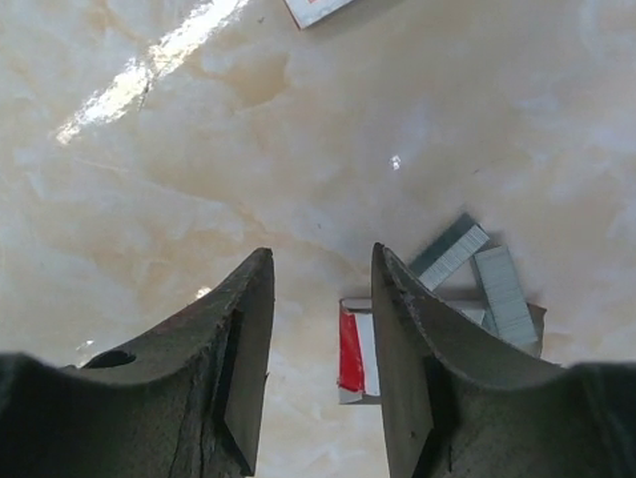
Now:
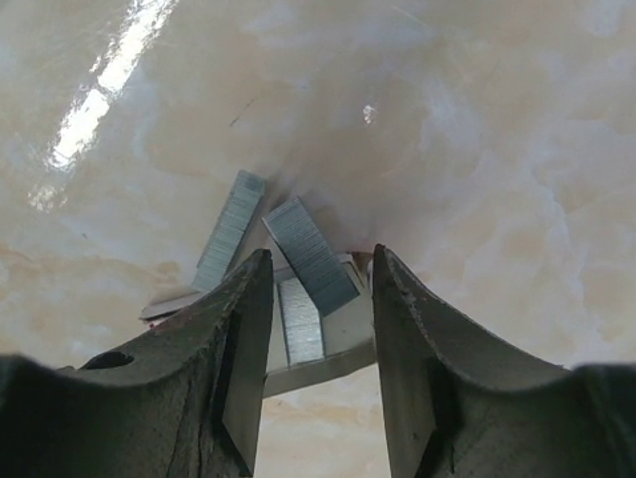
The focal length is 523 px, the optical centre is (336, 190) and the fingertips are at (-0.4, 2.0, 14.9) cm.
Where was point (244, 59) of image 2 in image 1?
[504, 125]
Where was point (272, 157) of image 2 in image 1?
[494, 207]
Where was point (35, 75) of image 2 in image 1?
[341, 87]
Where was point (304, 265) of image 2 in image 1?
[497, 303]
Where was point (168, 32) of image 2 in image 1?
[456, 88]
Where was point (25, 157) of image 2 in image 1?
[304, 149]
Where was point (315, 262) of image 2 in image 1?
[507, 303]
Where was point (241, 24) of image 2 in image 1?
[512, 99]
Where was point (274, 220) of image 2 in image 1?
[484, 259]
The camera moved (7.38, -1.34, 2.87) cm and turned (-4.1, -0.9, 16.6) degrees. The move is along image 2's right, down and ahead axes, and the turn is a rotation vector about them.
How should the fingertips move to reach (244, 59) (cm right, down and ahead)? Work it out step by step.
Match in image 1: (504, 125)
Lens distortion: small
Without the rotation = (504, 125) rotated by (4.1, 0.9, -16.6) degrees = (484, 39)
Disparity in x = 484 - 244 = 240 px
Pixels from centre = 484 - 336 = 148 px
Depth = (focal length × move right - pixels from centre × move ahead) / disparity = (523 × 7.38 - 148 × 2.87) / 240 = (3859.74 - 424.76) / 240 = 3434.98 / 240 = 14.3 cm
Right of the camera = (x - centre x) × depth / focal length = (244 - 336) × 14.3 / 523 = -2.5 cm
Down from the camera = (y - centre y) × depth / focal length = (59 - 190) × 14.3 / 523 = -3.6 cm
From the fingertips = (right, down, depth) - fingertips = (-2.5, -3.6, 14.3) - (-0.4, 2.0, 14.9) = (-2.1, -5.6, -0.6) cm
Between the fingers? no
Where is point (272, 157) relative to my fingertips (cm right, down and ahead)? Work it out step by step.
Match in image 1: (494, 207)
Lens distortion: small
Without the rotation = (494, 207) rotated by (4.1, 0.9, -16.6) degrees = (496, 123)
Disparity in x = 496 - 272 = 224 px
Pixels from centre = 496 - 336 = 160 px
Depth = (focal length × move right - pixels from centre × move ahead) / disparity = (523 × 7.38 - 160 × 2.87) / 224 = (3859.74 - 459.2) / 224 = 3400.54 / 224 = 15.2 cm
Right of the camera = (x - centre x) × depth / focal length = (272 - 336) × 15.2 / 523 = -1.9 cm
Down from the camera = (y - centre y) × depth / focal length = (157 - 190) × 15.2 / 523 = -1.0 cm
From the fingertips = (right, down, depth) - fingertips = (-1.9, -1.0, 15.2) - (-0.4, 2.0, 14.9) = (-1.5, -3.0, 0.3) cm
Between the fingers? no
